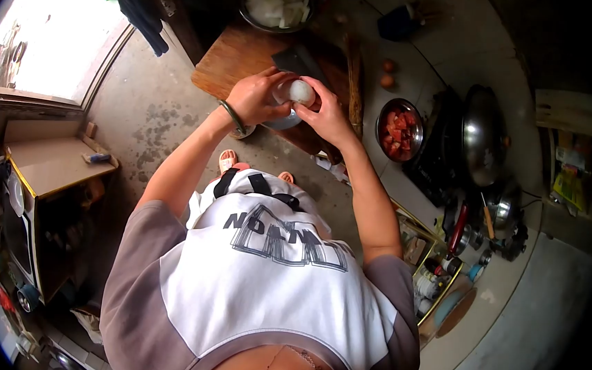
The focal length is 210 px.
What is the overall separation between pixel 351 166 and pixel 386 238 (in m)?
0.143

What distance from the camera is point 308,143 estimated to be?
0.545 metres

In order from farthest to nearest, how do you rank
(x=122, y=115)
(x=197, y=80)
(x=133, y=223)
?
(x=122, y=115), (x=197, y=80), (x=133, y=223)

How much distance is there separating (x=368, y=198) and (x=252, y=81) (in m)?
0.273

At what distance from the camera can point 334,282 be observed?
20.7 centimetres

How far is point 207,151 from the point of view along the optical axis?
30.6cm

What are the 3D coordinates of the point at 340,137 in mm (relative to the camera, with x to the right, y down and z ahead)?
(73, -77, 335)

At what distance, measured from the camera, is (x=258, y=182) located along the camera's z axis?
452 mm

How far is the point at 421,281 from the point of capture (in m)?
1.451

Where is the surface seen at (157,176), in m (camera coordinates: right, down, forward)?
(-0.213, -0.012, 0.279)

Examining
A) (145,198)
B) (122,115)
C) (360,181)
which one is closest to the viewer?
(145,198)

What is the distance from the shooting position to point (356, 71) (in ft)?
1.595

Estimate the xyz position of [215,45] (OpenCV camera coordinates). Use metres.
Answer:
(-0.200, -0.356, 0.429)

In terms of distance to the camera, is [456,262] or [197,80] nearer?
[197,80]

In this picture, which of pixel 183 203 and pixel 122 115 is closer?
pixel 183 203

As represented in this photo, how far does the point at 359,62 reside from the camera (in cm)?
48.0

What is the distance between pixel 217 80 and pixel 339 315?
52.6 centimetres

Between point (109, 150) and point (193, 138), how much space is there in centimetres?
140.7

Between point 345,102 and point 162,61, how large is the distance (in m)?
1.274

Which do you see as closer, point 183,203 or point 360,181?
point 183,203

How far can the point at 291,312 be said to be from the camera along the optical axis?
18.1cm

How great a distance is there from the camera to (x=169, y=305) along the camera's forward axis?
0.151 m

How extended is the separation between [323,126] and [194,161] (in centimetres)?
21.2
